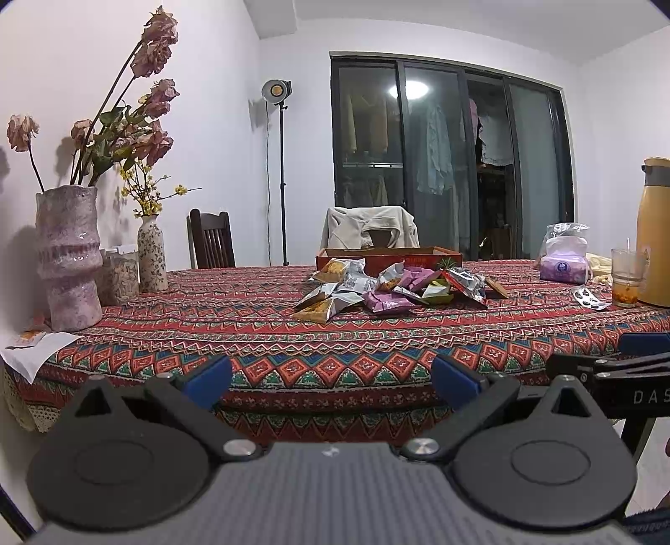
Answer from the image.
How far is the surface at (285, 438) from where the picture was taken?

27 cm.

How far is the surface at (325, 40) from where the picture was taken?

205 cm.

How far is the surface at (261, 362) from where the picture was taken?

32 cm.

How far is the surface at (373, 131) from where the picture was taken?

241 cm.

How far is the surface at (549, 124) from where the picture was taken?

222 cm.

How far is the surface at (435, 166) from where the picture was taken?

273 cm.

